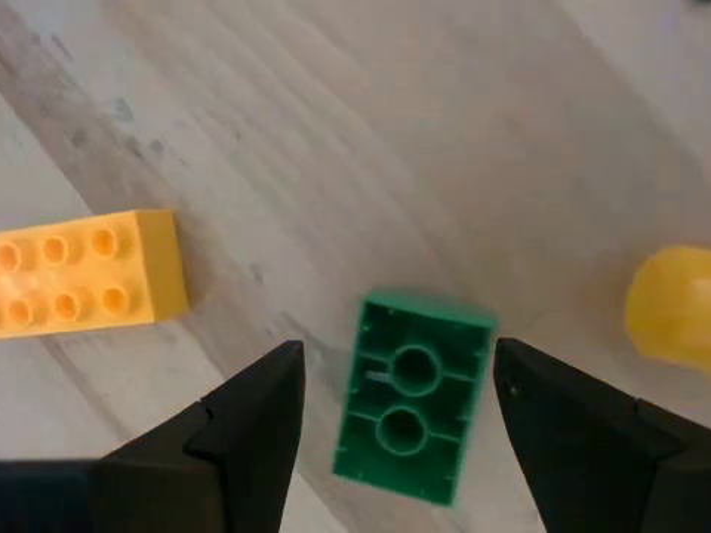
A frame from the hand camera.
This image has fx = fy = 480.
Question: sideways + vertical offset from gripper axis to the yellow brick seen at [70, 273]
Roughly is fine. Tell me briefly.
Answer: Adjust 9 centimeters to the left and 1 centimeter up.

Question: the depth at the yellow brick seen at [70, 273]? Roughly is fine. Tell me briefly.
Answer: Its depth is about 13 centimeters.

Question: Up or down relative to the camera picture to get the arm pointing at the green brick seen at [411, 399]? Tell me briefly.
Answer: Should be down.

